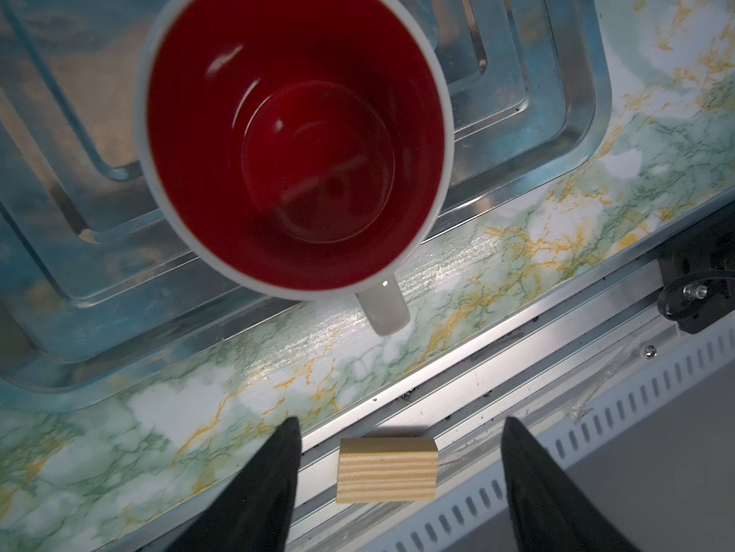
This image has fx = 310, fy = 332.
- Is the gap between the camera and the surface at (178, 428) smaller than 30cm? (Y/N)
- Y
- Distance, the surface at (59, 260) to the steel tray near (559, 158)? No need to be exact.
- roughly 26cm
- Work out how far the counter near (512, 268) is from the surface at (370, 278). No need to be exact.
- roughly 13cm
- Looking at this photo, is the surface at (370, 278) or the surface at (127, 382) farther from where the picture was taken?
- the surface at (127, 382)
- What depth does the camera see the counter near (512, 268) at? No need to be exact.
- roughly 19cm
- distance from the surface at (178, 428) to the surface at (574, 62)? No need to be exact.
- roughly 30cm
- Taking 10cm as the threshold, is the steel tray near (559, 158) beyond it from the camera? (Y/N)
- Y
